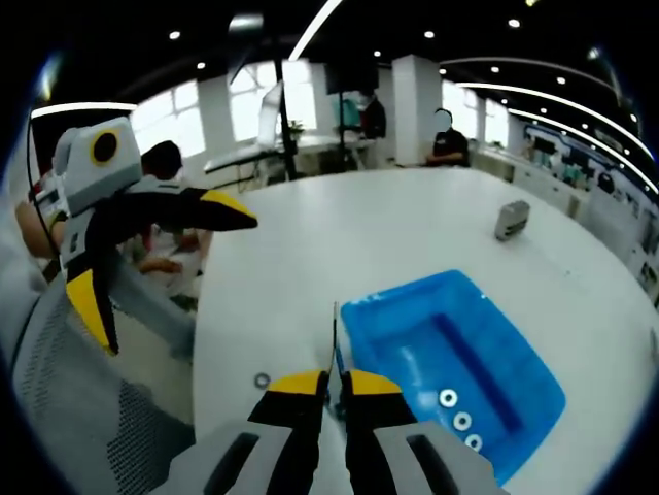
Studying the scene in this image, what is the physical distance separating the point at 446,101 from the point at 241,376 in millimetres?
5509

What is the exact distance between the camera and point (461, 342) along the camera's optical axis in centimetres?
17.4

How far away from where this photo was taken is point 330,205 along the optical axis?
18.48 inches

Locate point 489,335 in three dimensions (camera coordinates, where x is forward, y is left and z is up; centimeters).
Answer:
(14.6, -13.5, -6.2)

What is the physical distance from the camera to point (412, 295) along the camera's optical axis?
0.18 m

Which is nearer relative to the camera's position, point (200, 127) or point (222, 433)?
point (222, 433)

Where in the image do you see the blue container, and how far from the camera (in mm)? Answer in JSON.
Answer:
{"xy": [454, 356], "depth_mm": 166}

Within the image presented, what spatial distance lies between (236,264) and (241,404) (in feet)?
0.70

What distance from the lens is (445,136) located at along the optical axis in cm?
173.9

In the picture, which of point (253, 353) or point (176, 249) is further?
point (176, 249)

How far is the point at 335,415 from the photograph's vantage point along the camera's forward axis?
0.455ft

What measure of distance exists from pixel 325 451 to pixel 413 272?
22.8 centimetres

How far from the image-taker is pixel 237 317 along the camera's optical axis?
22.5 cm

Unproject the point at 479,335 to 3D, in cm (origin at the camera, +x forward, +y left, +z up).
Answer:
(15.7, -13.2, -6.5)

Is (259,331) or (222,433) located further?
(259,331)

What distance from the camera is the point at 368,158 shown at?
2.16m

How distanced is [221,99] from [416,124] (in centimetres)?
344.2

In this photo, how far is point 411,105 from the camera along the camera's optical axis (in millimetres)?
2783
